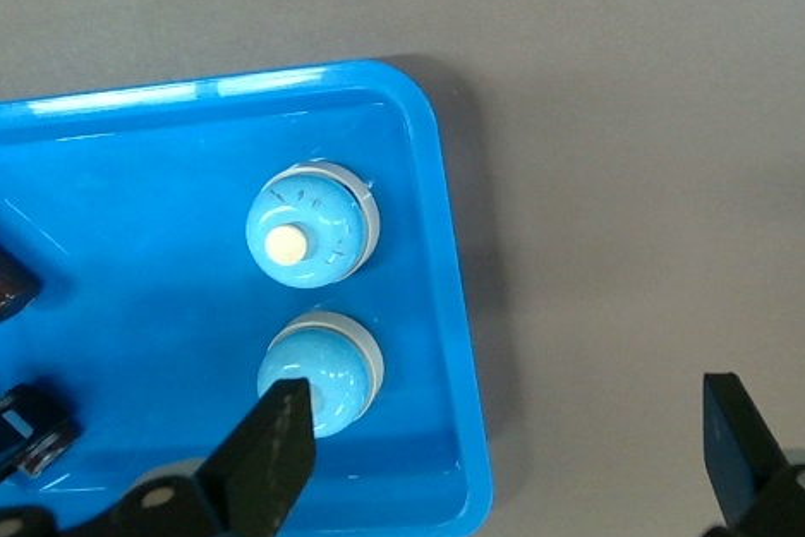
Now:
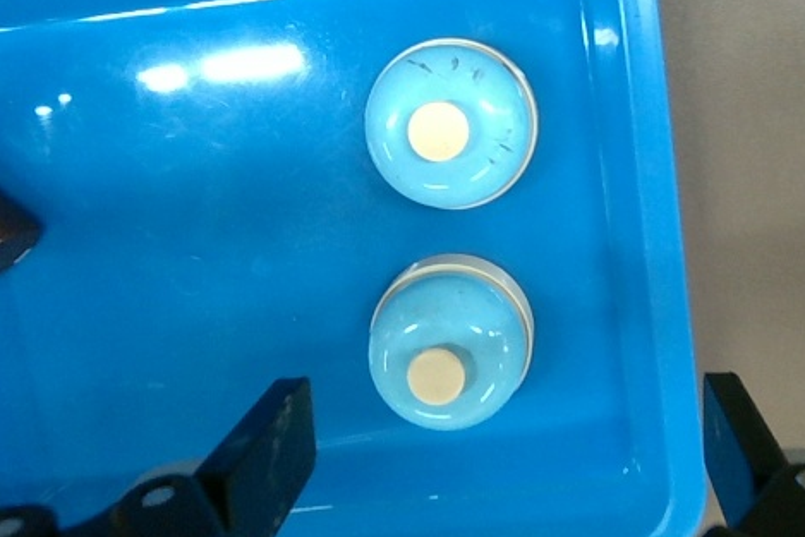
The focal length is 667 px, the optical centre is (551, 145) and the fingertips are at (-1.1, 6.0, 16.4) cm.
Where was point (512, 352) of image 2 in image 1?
[354, 386]
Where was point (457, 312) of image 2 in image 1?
[312, 360]
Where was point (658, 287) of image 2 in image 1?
[450, 343]
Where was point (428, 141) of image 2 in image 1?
[278, 252]
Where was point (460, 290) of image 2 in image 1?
[316, 344]
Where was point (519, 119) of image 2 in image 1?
[349, 230]
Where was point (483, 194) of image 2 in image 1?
[327, 281]
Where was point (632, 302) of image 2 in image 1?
[445, 351]
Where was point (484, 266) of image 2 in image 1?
[342, 322]
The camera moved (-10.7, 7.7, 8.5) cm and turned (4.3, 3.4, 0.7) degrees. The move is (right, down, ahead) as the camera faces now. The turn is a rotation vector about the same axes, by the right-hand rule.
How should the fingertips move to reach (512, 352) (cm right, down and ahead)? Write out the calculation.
In image 1: (354, 386)
Lens distortion: small
Without the rotation = (354, 386) rotated by (-4.3, -3.4, -0.7) degrees = (307, 453)
Disparity in x = 307 - 512 = -205 px
Pixels from centre = 307 - 551 = -244 px
Depth = (focal length × move right - pixels from centre × move ahead) / disparity = (667 × (-10.7) - (-244) × 8.5) / (-205) = (-7136.9 - (-2074)) / (-205) = -5062.9 / (-205) = 24.7 cm
Right of the camera = (x - centre x) × depth / focal length = (512 - 551) × 24.7 / 667 = -1.4 cm
Down from the camera = (y - centre y) × depth / focal length = (352 - 145) × 24.7 / 667 = 7.7 cm
From the fingertips = (right, down, depth) - fingertips = (-1.4, 7.7, 24.7) - (-1.1, 6.0, 16.4) = (-0.3, 1.7, 8.3) cm
Would the fingertips close on that exact spot? no
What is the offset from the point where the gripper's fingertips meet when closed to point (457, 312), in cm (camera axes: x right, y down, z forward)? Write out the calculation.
In image 1: (312, 360)
Lens distortion: small
Without the rotation = (312, 360) rotated by (-4.3, -3.4, -0.7) degrees = (262, 426)
Disparity in x = 262 - 457 = -195 px
Pixels from centre = 262 - 551 = -289 px
Depth = (focal length × move right - pixels from centre × move ahead) / disparity = (667 × (-10.7) - (-289) × 8.5) / (-195) = (-7136.9 - (-2456.5)) / (-195) = -4680.4 / (-195) = 24.0 cm
Right of the camera = (x - centre x) × depth / focal length = (457 - 551) × 24.0 / 667 = -3.4 cm
Down from the camera = (y - centre y) × depth / focal length = (312 - 145) × 24.0 / 667 = 6.0 cm
From the fingertips = (right, down, depth) - fingertips = (-3.4, 6.0, 24.0) - (-1.1, 6.0, 16.4) = (-2.3, 0.0, 7.6) cm
Would the fingertips close on that exact spot? no
